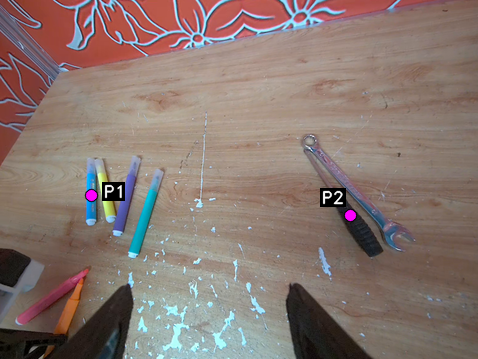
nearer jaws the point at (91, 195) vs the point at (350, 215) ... the point at (350, 215)
